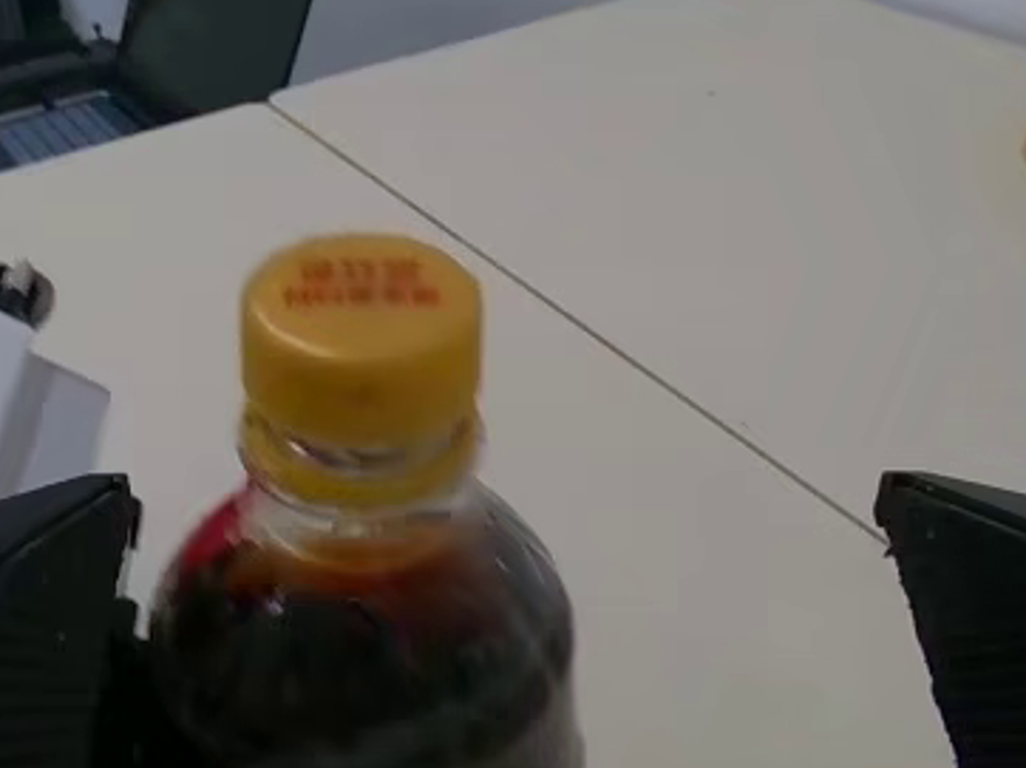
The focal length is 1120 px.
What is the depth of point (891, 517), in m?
0.103
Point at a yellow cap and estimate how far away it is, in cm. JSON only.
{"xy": [364, 318], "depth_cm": 12.9}
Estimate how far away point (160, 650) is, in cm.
16.1
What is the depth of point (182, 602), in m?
0.159
